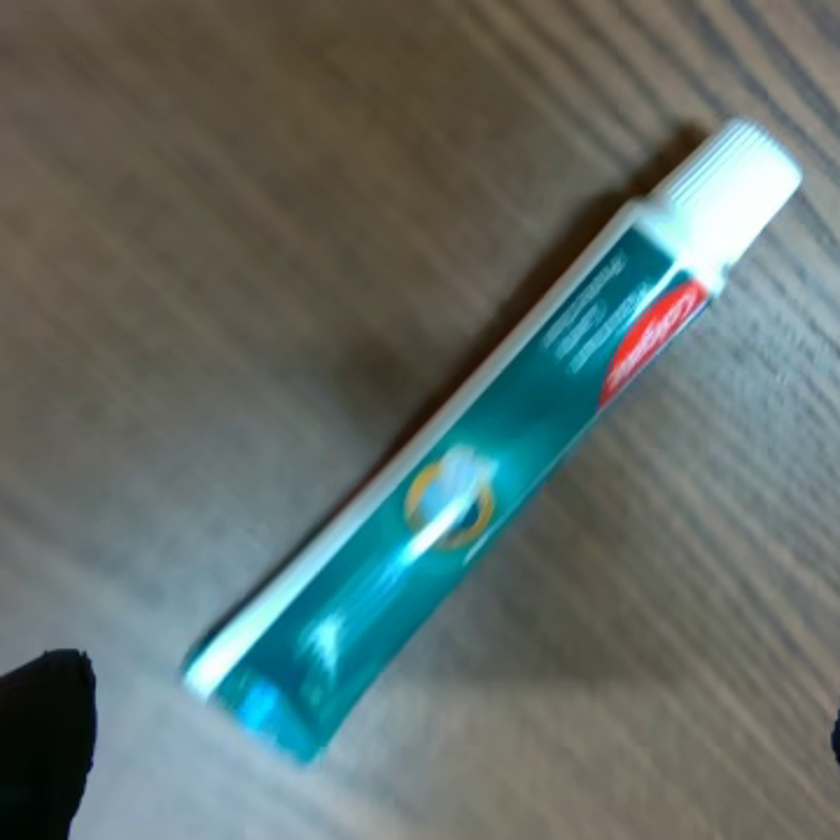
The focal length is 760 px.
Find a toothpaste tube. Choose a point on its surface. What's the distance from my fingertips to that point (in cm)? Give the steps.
Where the fingertips would meet: at (463, 690), depth ≈ 9.5 cm
Toothpaste tube: at (290, 661), depth ≈ 14.8 cm
Ahead = object depth - fingertip depth = 14.8 - 9.5 = 5.3 cm
Right of the fingertips ≈ -3.4 cm
Down from the fingertips ≈ 1.3 cm
Straight-line distance = √(ahead² + right² + down²) = √(5.3² + (-3.4)² + 1.3²) = 6.4 cm
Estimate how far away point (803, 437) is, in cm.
14.7
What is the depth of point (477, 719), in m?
0.162
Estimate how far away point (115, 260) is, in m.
0.143
